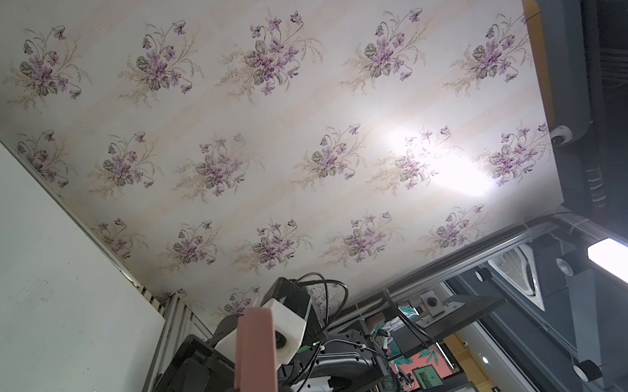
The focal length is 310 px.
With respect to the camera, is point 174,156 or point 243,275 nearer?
point 174,156

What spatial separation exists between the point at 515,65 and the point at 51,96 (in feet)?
3.041

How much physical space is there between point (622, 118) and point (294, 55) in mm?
2683

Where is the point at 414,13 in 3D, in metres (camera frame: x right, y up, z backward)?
(0.179, 0.316, -0.662)

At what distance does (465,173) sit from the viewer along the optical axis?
0.803 metres

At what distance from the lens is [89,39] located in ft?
1.774

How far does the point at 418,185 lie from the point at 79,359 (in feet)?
2.479

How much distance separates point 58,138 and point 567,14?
8.255 ft

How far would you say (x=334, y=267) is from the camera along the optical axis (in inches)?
32.90

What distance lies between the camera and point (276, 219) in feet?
2.475

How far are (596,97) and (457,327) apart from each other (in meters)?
2.376

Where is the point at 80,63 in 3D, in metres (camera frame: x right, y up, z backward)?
(-0.443, 0.236, -0.549)

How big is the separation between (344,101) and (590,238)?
1.894ft

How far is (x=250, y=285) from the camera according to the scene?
807 millimetres

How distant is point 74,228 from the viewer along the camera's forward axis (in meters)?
0.547

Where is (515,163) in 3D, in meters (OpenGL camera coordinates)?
(0.444, 0.064, -0.815)

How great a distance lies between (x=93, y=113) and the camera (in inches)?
22.93

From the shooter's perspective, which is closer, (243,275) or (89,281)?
(89,281)

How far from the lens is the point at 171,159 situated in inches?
25.59

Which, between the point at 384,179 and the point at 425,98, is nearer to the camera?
the point at 425,98

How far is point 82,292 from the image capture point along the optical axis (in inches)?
19.47
